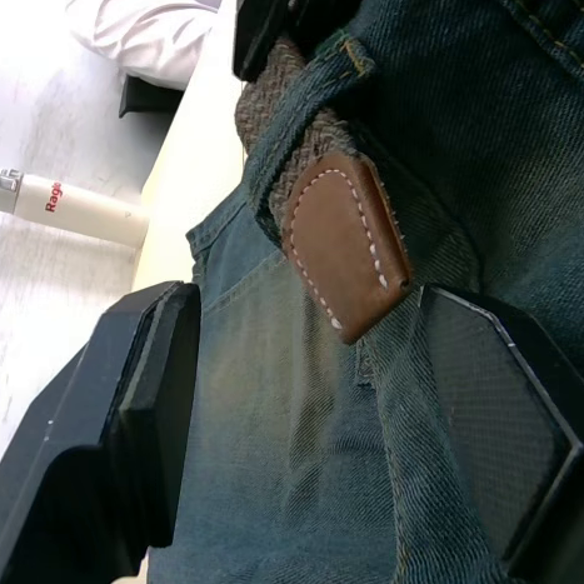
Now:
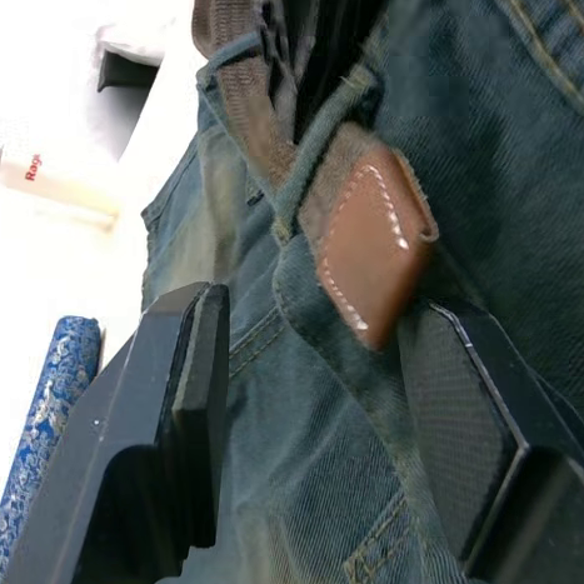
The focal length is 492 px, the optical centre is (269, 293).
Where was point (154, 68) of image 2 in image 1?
[178, 92]
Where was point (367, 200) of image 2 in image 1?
moved
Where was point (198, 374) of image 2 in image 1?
on the gripper
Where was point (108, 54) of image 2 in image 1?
[129, 78]
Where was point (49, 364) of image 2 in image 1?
hidden
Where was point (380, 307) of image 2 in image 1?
moved
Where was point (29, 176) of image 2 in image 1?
[49, 208]
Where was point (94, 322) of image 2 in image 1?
hidden
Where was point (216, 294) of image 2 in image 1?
on the gripper
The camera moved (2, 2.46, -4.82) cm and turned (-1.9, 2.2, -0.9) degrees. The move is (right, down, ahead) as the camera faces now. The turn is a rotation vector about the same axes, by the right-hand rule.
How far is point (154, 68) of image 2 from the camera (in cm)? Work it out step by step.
Match in image 1: (178, 92)
Lens distortion: small
With the camera's turn undone = (178, 92) rotated by (1.9, -2.2, 0.9) degrees = (160, 69)
Disparity in x = 160 - 154 = 6 px, too small to triangulate
Estimated depth ≈ 84.4 cm
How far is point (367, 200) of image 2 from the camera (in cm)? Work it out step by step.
Match in image 1: it moved, so can't triangulate
Estimated depth ≈ 8.8 cm
